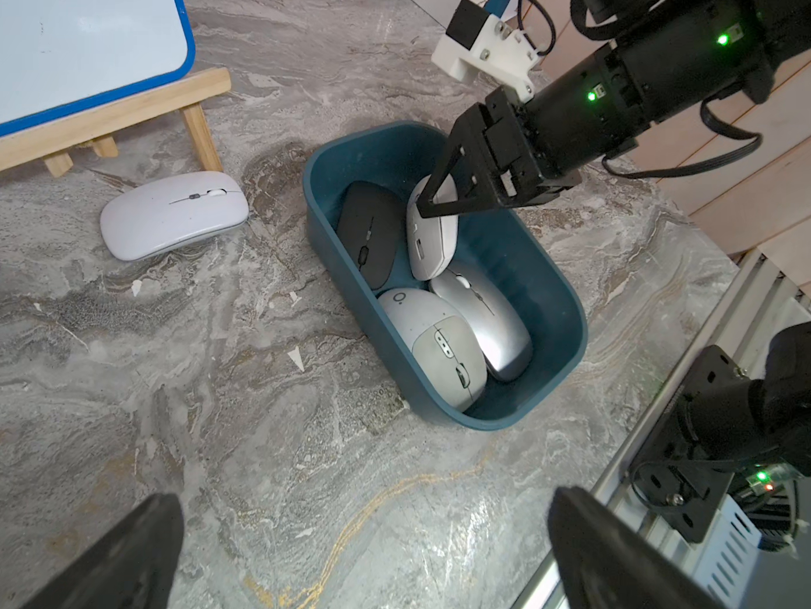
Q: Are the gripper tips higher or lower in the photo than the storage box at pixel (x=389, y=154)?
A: lower
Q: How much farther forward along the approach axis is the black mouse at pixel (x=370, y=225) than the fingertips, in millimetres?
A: 266 mm
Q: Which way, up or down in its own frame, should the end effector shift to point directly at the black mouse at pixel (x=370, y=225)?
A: down
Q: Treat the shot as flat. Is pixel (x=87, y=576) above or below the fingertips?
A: below
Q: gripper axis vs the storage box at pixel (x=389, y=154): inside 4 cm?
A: yes
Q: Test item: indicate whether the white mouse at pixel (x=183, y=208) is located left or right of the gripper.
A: left
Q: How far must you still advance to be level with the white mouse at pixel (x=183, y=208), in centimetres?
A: 23.2 cm
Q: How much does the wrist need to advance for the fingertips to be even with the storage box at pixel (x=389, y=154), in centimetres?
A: 31.8 cm
